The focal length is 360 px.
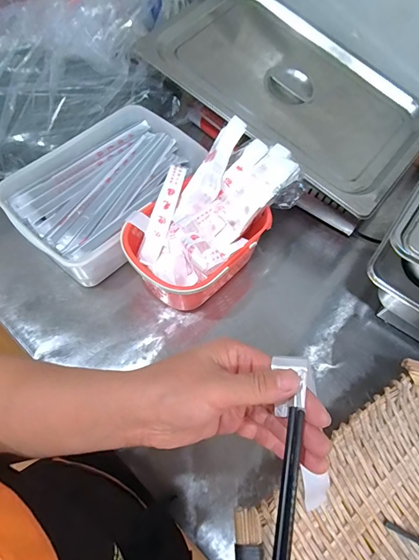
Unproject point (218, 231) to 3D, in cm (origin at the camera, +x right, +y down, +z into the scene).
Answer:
(1.4, -7.8, 57.4)

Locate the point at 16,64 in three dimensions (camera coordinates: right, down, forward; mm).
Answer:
(-366, -407, 660)

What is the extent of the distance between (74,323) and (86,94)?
1.402 ft

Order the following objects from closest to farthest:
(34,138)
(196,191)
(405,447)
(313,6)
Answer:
(405,447)
(196,191)
(34,138)
(313,6)

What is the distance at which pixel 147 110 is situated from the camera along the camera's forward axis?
2.325ft

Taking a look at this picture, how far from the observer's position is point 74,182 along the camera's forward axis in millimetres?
633

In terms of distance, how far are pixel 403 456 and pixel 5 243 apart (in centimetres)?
69.9

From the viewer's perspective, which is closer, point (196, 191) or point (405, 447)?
point (405, 447)

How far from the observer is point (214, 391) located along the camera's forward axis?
0.238 m

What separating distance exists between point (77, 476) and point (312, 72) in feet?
2.584

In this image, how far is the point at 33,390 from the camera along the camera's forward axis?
271 millimetres

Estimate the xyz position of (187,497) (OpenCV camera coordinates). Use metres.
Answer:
(-0.029, 0.283, 0.484)

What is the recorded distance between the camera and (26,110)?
0.641m

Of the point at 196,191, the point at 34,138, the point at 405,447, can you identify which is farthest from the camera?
the point at 34,138

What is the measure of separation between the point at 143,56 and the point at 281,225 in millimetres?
438

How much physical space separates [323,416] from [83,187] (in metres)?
0.553

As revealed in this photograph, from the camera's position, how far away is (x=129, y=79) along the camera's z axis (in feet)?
2.225

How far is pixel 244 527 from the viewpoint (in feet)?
1.163

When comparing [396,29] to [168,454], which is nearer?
[168,454]

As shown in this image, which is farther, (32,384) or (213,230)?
(213,230)

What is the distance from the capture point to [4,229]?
666 mm

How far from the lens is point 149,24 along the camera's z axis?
78.0cm

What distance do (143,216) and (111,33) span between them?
0.426m
